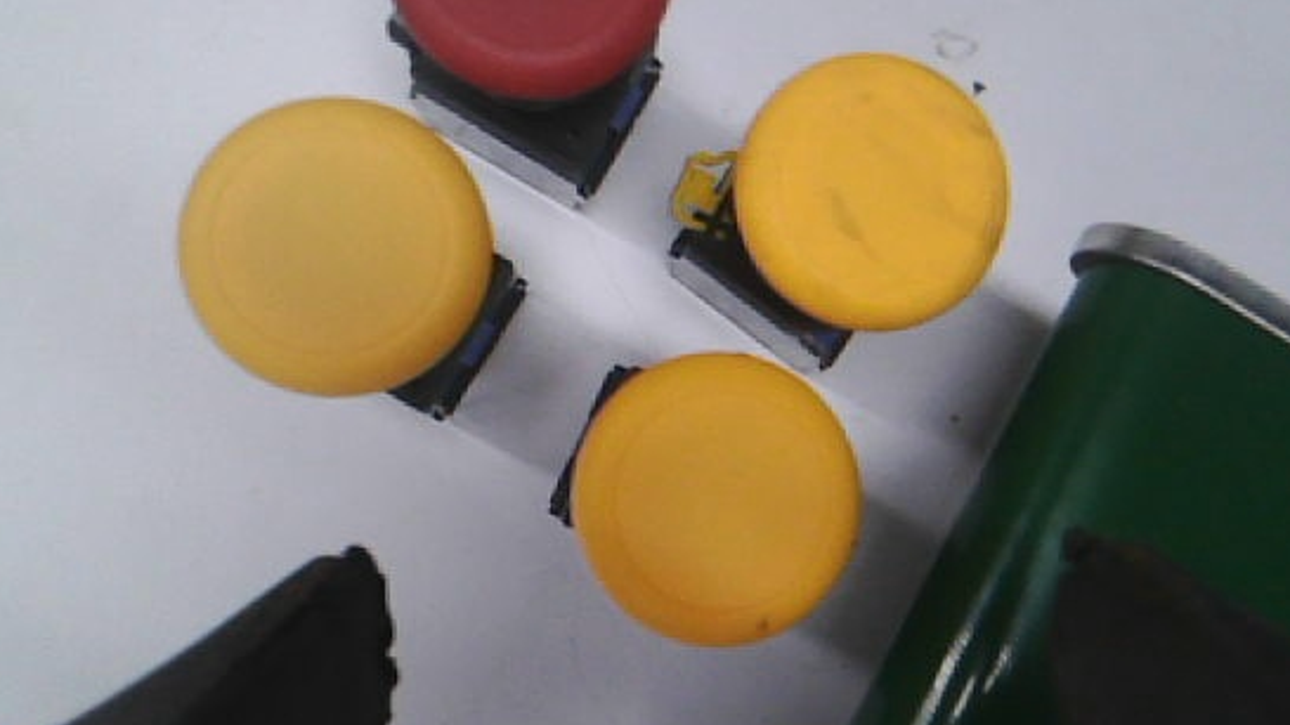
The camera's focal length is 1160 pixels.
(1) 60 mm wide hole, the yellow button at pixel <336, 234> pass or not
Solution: yes
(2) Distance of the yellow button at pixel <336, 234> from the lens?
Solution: 146 mm
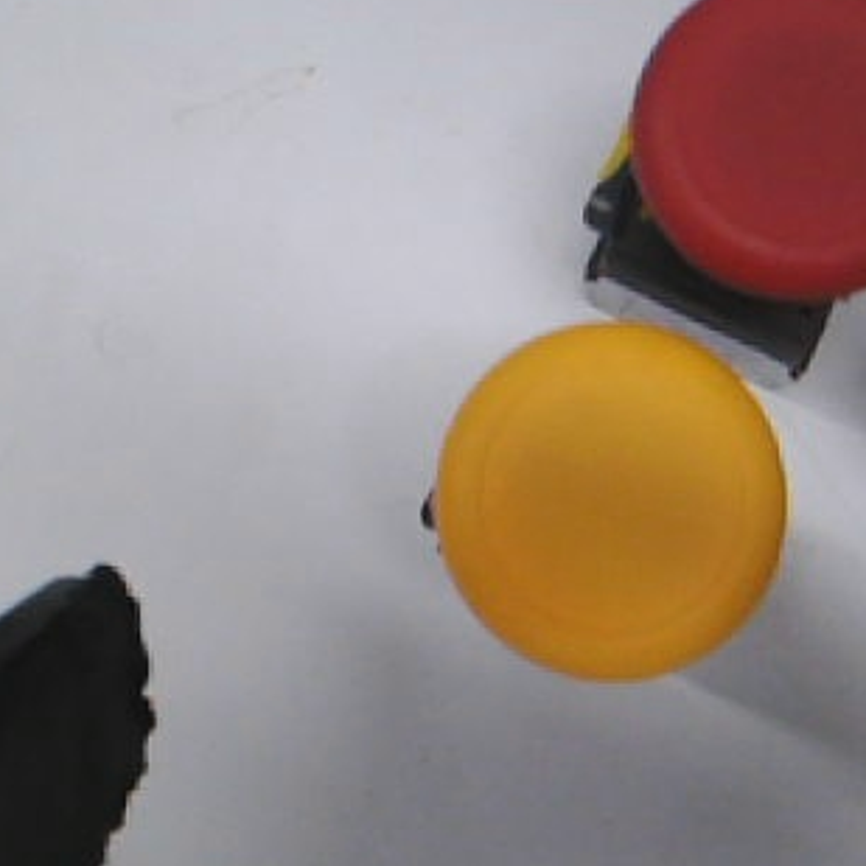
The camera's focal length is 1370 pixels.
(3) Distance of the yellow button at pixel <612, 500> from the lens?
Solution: 147 mm
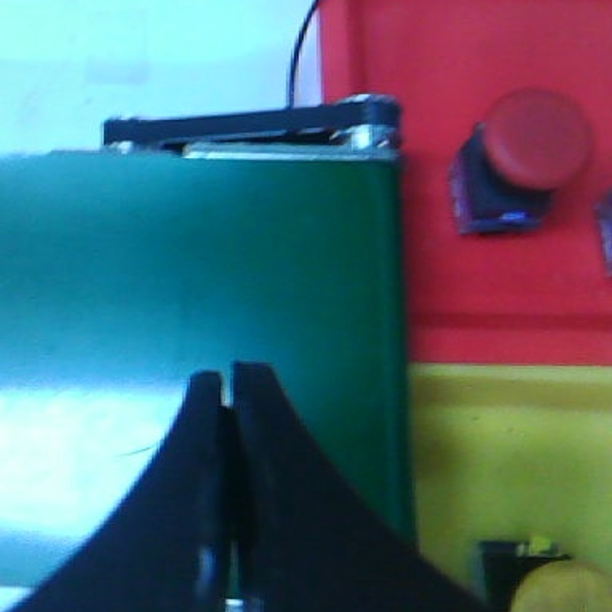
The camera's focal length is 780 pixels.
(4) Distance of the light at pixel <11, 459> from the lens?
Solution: 260 mm
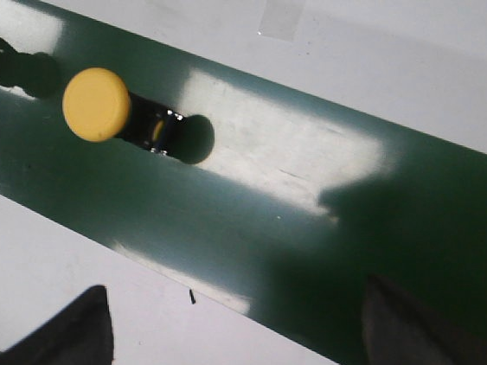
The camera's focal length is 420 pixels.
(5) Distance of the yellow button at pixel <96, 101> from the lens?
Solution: 208 mm
